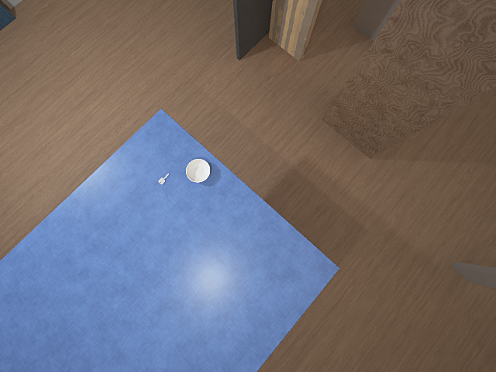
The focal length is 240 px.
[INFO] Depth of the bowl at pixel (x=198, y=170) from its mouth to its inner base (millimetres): 25 millimeters
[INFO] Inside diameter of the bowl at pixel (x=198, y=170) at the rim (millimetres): 106 millimeters
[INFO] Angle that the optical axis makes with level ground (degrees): 80 degrees
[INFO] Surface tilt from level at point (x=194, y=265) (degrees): 0 degrees
